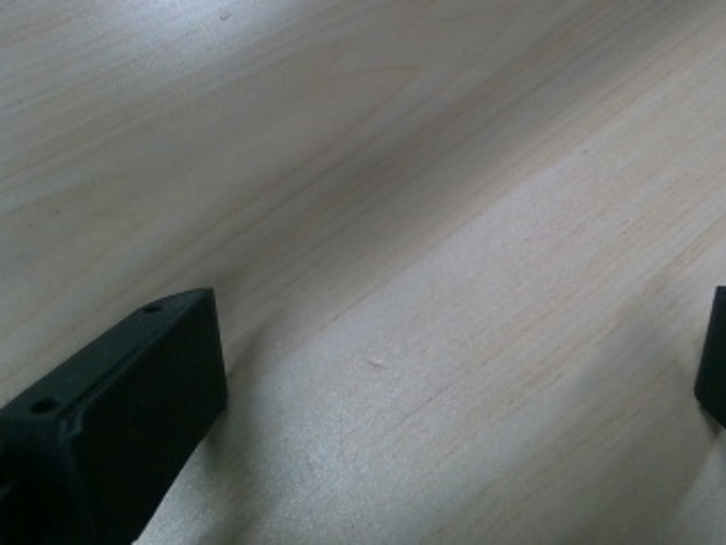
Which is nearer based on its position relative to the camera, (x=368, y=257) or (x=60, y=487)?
(x=60, y=487)

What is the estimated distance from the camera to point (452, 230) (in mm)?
133

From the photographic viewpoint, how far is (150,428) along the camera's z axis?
2.89 inches

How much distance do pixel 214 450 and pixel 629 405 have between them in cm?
9.2

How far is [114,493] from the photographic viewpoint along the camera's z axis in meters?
0.065

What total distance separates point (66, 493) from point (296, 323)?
7.0 cm

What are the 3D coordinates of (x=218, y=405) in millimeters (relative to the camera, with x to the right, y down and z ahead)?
(-27, 25, 95)

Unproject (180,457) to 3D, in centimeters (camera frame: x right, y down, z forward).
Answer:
(-2.9, 2.9, 8.1)

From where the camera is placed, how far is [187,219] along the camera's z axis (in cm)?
13.8

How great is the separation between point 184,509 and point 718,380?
0.331 ft

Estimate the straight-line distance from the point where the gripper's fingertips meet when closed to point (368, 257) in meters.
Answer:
0.029

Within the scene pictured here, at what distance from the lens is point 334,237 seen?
0.133 metres

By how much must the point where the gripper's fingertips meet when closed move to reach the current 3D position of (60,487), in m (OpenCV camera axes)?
(-0.055, 0.017, -0.053)

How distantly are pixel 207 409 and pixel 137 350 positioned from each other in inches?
0.93

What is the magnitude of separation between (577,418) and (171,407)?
0.087m

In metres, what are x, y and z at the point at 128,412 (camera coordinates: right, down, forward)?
(-0.031, 0.018, 0.068)

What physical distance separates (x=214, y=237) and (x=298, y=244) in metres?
0.023

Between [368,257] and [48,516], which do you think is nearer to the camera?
[48,516]

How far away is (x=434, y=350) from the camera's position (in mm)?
121

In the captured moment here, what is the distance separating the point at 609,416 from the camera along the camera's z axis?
0.363ft

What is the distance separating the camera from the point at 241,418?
0.340 ft

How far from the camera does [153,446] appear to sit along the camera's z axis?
74 mm
